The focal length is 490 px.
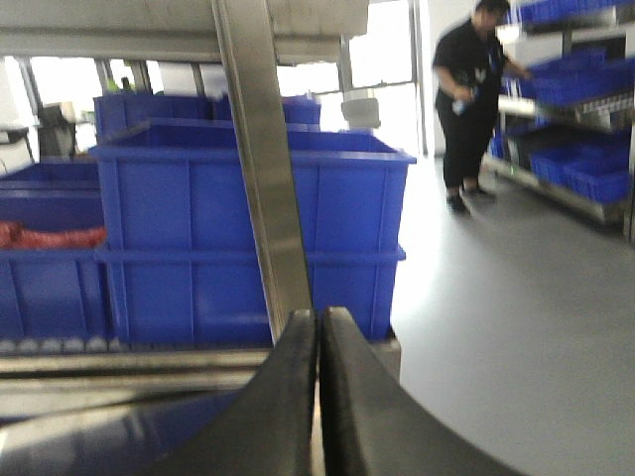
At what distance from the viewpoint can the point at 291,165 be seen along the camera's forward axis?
63.6cm

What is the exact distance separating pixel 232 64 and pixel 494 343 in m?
2.022

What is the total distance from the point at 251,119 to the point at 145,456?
44.5 centimetres

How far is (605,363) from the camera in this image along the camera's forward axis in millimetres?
2009

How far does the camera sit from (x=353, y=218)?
2.543 feet

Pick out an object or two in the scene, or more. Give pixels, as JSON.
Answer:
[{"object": "person", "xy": [475, 99]}]

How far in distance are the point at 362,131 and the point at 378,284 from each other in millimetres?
330

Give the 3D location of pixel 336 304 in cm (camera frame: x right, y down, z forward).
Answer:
(3.6, 13.7, 81.9)

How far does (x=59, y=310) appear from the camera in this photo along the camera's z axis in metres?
0.808

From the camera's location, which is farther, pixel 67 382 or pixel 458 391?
pixel 458 391

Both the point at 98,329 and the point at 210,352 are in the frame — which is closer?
the point at 210,352

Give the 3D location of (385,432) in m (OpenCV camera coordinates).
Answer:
(0.010, 0.029, 0.068)

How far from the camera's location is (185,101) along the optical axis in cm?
132.5

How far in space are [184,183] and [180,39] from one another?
20.9cm

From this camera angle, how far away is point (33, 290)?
792mm

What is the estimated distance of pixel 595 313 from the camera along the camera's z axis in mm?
2342

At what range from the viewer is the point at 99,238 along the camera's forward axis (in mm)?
997

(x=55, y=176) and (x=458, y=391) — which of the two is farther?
(x=458, y=391)
